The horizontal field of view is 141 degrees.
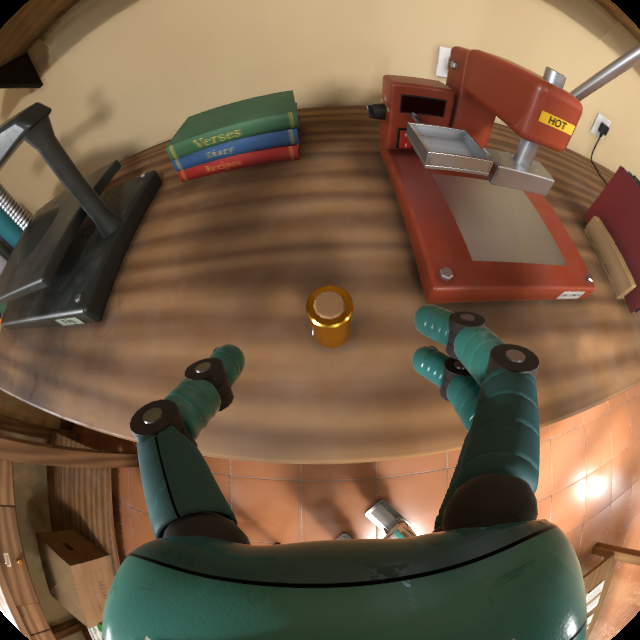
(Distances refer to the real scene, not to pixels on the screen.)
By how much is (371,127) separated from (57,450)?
1.345 metres

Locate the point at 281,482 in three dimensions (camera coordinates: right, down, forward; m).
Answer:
(-0.156, 0.657, 0.907)

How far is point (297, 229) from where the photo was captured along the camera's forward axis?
0.297 metres

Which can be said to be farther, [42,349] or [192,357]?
[42,349]

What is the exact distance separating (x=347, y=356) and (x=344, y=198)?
21.1 centimetres

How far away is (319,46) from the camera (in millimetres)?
342

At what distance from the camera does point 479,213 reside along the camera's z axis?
253 mm

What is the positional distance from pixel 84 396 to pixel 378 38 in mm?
831

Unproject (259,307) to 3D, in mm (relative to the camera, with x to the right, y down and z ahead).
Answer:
(-61, -13, 256)

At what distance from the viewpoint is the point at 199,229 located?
0.317 m

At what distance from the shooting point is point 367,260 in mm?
270

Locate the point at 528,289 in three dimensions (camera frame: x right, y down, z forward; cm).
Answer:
(21.8, -3.2, 21.0)

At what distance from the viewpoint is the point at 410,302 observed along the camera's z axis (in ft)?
0.804

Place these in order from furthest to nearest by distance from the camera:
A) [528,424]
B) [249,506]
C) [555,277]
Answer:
[249,506] → [555,277] → [528,424]

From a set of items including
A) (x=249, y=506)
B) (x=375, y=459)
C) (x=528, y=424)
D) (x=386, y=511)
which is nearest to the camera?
(x=528, y=424)

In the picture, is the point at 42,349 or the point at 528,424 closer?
the point at 528,424

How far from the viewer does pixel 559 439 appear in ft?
2.664

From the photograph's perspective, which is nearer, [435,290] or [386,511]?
[435,290]

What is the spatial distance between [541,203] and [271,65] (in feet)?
1.991

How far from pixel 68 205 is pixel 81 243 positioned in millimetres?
76

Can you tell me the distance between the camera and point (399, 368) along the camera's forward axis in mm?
219

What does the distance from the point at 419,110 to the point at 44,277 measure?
0.535 m

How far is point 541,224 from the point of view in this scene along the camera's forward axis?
0.244m
